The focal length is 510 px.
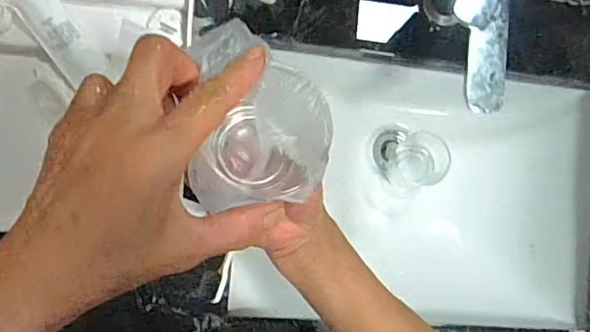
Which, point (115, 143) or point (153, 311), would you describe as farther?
point (153, 311)

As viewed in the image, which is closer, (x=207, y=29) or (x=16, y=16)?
(x=16, y=16)

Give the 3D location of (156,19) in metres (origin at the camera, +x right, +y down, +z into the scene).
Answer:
(-0.138, -0.145, 0.527)

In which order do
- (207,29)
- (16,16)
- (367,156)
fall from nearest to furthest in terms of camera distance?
1. (16,16)
2. (207,29)
3. (367,156)

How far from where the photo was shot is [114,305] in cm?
52.7

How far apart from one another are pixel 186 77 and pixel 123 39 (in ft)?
0.945

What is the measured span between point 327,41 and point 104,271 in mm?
421

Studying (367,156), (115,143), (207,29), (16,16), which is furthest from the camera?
(367,156)

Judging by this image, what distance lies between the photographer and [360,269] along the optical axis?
1.375 ft

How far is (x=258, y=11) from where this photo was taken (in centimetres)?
57.9

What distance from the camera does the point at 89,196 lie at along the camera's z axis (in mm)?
235

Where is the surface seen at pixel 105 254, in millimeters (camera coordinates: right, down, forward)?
(-85, 40, 234)

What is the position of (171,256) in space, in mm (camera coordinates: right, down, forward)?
(-60, 44, 251)

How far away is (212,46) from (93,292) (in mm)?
386

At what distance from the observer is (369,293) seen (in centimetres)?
41.3

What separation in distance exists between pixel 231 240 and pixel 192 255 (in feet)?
0.070

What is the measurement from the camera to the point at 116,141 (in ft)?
0.785

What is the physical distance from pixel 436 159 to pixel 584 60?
20.8cm

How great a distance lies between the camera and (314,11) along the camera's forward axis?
58.5cm

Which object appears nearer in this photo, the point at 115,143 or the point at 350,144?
the point at 115,143

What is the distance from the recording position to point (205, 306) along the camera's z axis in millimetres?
544

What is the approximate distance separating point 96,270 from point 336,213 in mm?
523

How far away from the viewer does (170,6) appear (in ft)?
1.743
